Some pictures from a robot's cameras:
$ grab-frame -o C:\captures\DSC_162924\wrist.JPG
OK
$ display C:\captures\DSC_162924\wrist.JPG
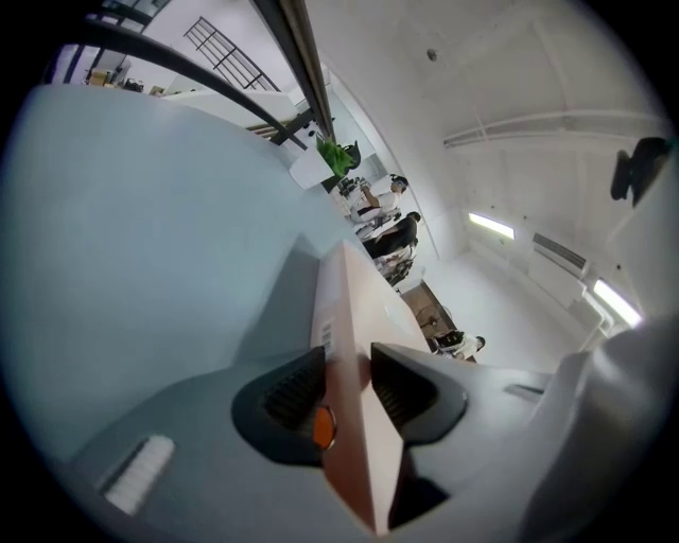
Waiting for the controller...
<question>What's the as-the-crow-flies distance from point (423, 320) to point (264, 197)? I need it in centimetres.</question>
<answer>Roughly 376 centimetres.</answer>
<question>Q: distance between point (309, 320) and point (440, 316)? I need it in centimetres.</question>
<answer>Roughly 379 centimetres in a straight line.</answer>
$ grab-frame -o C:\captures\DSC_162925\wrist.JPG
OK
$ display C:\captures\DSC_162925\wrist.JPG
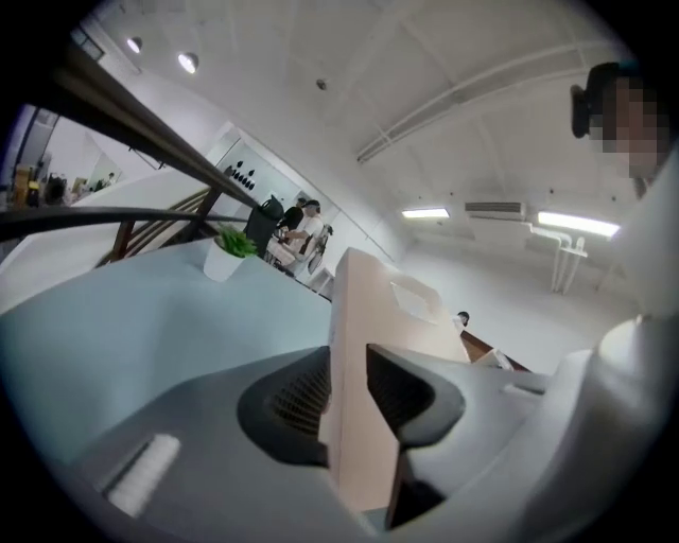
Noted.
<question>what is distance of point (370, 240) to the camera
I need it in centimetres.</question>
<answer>It's 425 centimetres away.</answer>
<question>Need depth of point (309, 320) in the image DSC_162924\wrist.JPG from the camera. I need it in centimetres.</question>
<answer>Around 18 centimetres.</answer>
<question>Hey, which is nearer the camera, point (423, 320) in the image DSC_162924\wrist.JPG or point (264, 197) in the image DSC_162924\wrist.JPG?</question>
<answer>Point (264, 197) in the image DSC_162924\wrist.JPG, it seems.</answer>
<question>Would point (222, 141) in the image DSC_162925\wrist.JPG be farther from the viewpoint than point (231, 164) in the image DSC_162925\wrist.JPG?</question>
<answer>no</answer>
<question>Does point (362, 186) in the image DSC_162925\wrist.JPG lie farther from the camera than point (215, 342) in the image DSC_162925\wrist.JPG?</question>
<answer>yes</answer>
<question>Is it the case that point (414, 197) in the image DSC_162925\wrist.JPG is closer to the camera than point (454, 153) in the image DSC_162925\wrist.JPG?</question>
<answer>no</answer>
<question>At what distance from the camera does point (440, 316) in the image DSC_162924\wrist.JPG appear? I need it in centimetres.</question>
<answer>Roughly 310 centimetres from the viewpoint.</answer>
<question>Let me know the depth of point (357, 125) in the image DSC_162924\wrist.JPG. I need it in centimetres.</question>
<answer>The depth is 388 centimetres.</answer>
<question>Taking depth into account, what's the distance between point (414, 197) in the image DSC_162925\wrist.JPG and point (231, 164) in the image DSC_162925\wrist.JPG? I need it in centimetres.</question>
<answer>Around 543 centimetres.</answer>
